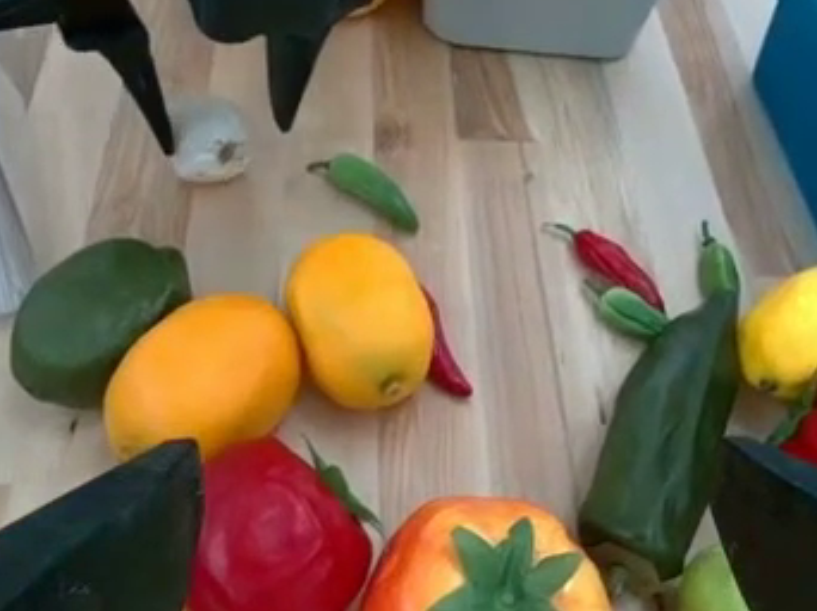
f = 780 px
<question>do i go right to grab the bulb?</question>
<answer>no</answer>
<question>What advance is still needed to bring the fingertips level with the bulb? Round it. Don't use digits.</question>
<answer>twenty-seven centimetres</answer>
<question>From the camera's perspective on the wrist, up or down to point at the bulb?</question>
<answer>up</answer>
